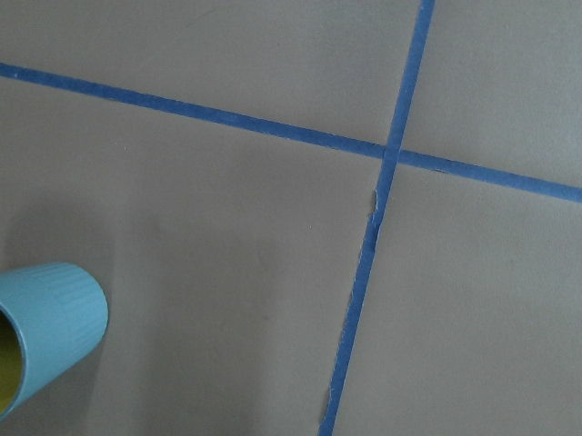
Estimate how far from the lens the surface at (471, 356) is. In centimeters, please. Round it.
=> 31 cm.
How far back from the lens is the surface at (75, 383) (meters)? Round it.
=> 0.32 m.
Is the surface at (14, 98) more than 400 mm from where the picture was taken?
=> No.
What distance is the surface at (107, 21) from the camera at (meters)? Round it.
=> 0.31 m.
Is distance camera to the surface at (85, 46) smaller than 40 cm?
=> Yes.
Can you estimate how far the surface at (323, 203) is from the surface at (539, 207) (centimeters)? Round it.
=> 16 cm.
